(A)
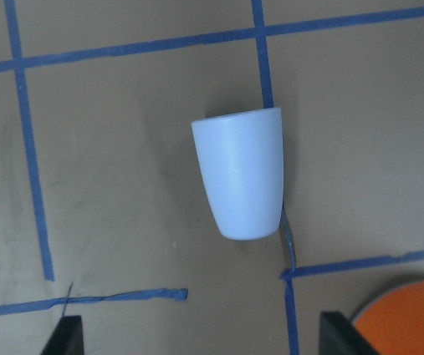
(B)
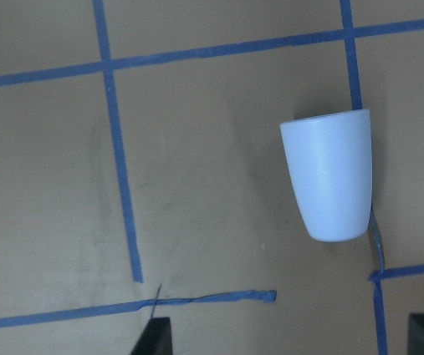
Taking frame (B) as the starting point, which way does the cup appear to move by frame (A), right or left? Left
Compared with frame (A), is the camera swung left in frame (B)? Yes
